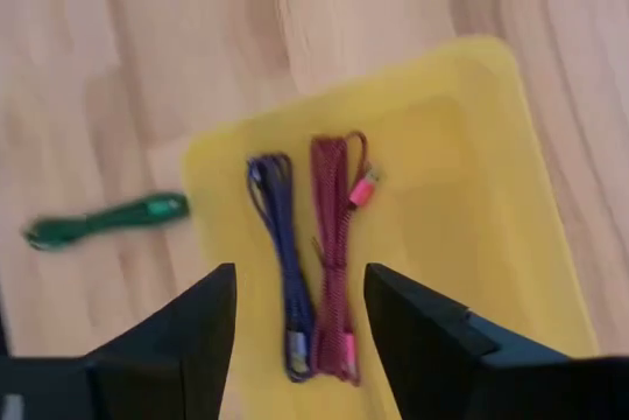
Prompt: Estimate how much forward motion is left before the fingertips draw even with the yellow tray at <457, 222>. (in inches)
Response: 5.2 in

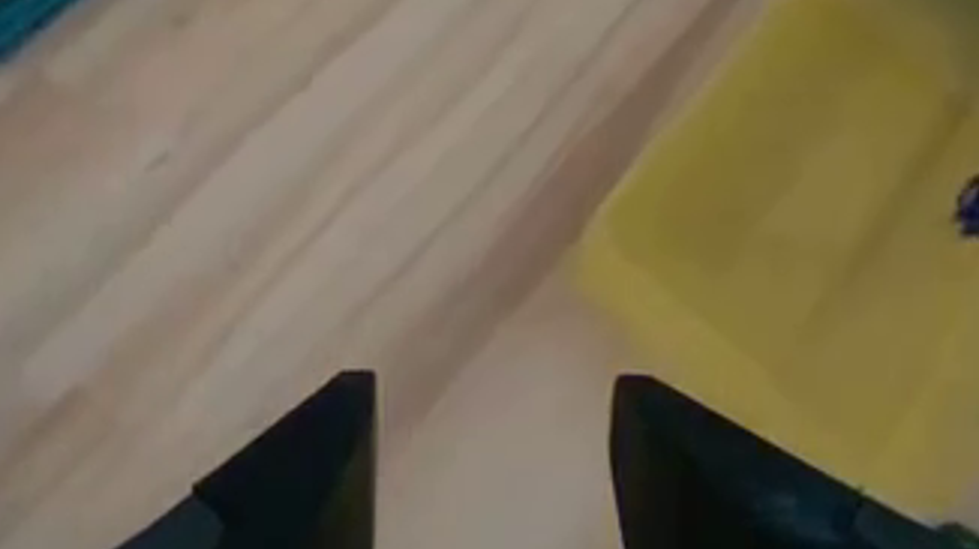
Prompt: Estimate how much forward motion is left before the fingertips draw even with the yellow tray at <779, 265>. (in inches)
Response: 13.9 in

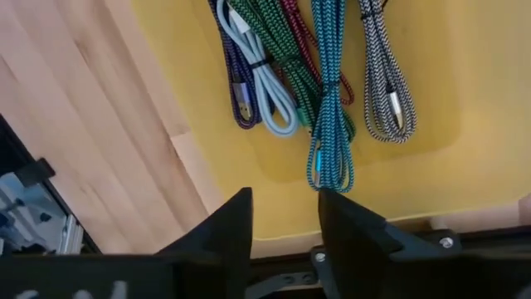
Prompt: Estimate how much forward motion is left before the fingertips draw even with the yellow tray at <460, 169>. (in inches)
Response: 3.9 in

